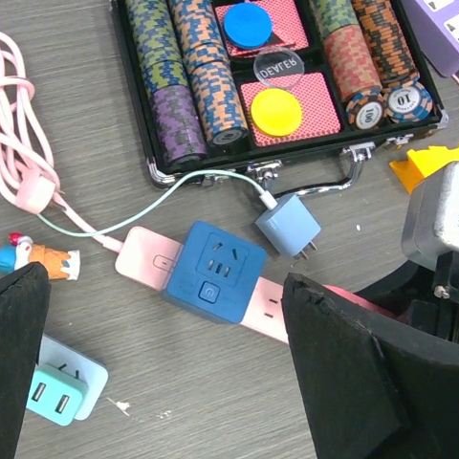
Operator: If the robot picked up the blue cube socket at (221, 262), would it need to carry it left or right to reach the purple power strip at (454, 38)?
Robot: Right.
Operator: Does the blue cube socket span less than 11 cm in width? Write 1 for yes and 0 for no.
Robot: 1
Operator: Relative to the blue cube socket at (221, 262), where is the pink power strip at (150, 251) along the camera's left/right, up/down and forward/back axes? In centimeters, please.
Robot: Left by 5.4 cm, up by 0.5 cm, forward by 5.7 cm.
